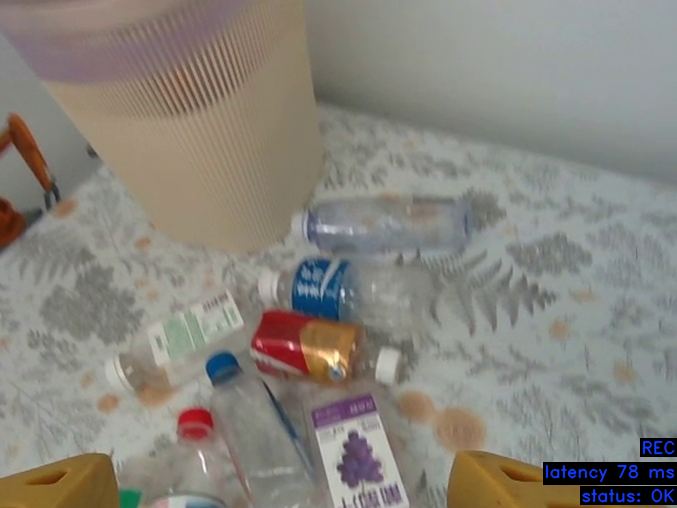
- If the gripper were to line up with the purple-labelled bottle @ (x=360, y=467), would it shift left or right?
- right
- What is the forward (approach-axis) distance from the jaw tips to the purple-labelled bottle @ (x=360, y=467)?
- approximately 20.4 centimeters
